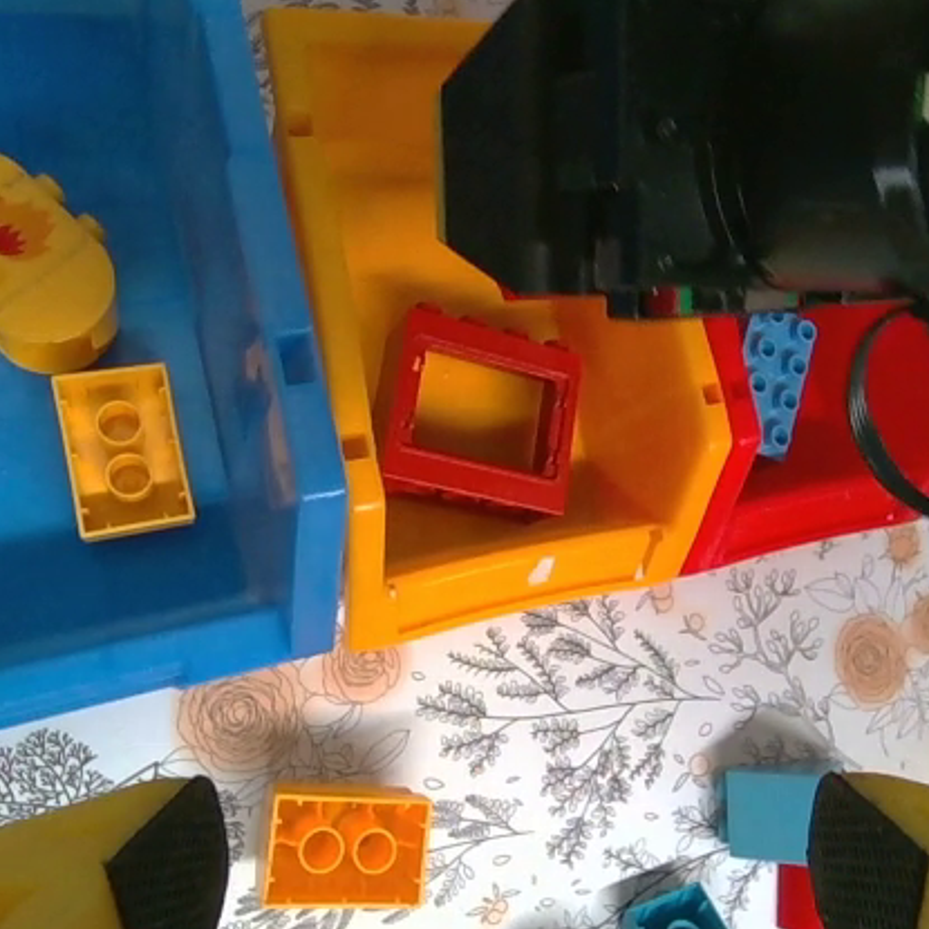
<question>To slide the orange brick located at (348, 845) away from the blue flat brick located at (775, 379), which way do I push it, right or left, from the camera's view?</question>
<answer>left</answer>
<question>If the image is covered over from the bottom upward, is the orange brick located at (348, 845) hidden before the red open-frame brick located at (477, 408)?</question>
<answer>yes</answer>
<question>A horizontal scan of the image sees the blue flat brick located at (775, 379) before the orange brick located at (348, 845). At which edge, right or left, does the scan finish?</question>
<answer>left</answer>
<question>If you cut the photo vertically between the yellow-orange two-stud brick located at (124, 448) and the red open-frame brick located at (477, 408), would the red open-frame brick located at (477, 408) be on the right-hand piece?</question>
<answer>yes</answer>
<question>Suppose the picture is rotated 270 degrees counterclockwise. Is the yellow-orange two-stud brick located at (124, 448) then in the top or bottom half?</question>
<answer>top</answer>
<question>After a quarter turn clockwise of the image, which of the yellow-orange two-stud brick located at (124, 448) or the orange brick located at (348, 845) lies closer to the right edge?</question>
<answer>the yellow-orange two-stud brick</answer>
